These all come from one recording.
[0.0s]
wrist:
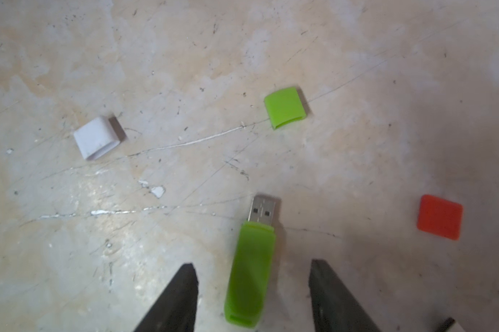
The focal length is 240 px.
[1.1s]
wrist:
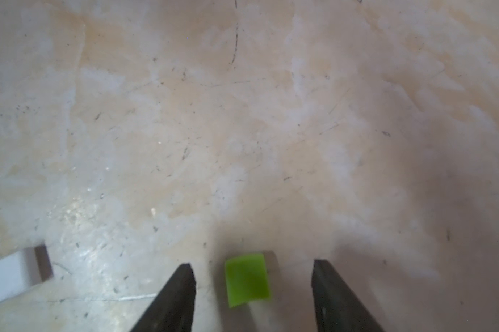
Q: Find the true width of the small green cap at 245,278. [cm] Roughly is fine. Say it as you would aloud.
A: Two centimetres
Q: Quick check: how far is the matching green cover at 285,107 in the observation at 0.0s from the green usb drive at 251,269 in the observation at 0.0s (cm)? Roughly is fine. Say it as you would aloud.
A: Eight centimetres
